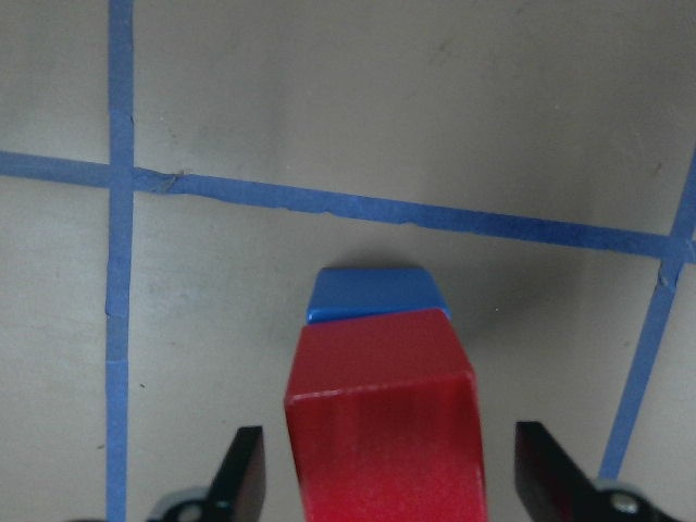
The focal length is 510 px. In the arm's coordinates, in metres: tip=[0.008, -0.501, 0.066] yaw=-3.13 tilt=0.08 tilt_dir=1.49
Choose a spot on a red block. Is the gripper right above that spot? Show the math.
Red block: pixel (381, 418)
Going straight down, the gripper lands at: (387, 443)
Error right in the image ≈ -0.003 m
Error up in the image ≈ 0.023 m
Image right, in the arm's axes = (cos(yaw), sin(yaw)) = (cos(-3.13), sin(-3.13)) = (-1.000, -0.012)
Image up, in the arm's axes = (-sin(yaw), cos(yaw)) = (0.012, -1.000)
Move = error right * image right + error up * image up = -0.003 * (-1.000, -0.012) + 0.023 * (0.012, -1.000) = (0.003, -0.023) m
Goal = tip + move = (0.008, -0.501) + (0.003, -0.023) = (0.011, -0.524) m
Length of the move = sqrt(0.003^2 + (-0.023)^2) = 0.023 m
Lined up (within 0.02 m)? 0.023 >= 0.02, so no
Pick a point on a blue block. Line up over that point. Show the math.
Blue block: pixel (376, 294)
Going straight down, the gripper lands at: (387, 443)
Error right in the image ≈ -0.002 m
Error up in the image ≈ 0.040 m
Image right, in the arm's axes = (cos(yaw), sin(yaw)) = (cos(-3.13), sin(-3.13)) = (-1.000, -0.012)
Image up, in the arm's axes = (-sin(yaw), cos(yaw)) = (0.012, -1.000)
Move = error right * image right + error up * image up = -0.002 * (-1.000, -0.012) + 0.040 * (0.012, -1.000) = (0.002, -0.040) m
Goal = tip + move = (0.008, -0.501) + (0.002, -0.040) = (0.010, -0.541) m
Length of the move = sqrt(0.002^2 + (-0.040)^2) = 0.040 m
Lined up before the move (within 0.02 m)? 0.040 >= 0.02, so no
